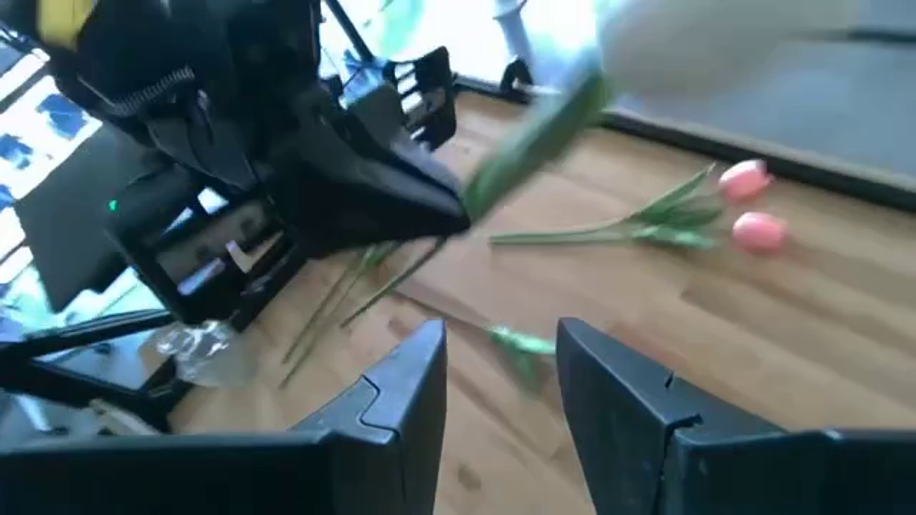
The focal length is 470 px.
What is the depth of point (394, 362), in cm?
7.8
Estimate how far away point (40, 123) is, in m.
2.469
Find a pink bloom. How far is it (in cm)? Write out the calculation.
Pixel: (759, 231)
Endpoints: (759, 212), (759, 251)
Size in the image = 251 - 212 = 39 px
Real size ≈ 4.1 cm
Depth = focal length * real size / size in the image = 470 * 4.1 / 39 = 49.4 cm
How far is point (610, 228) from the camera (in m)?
0.578
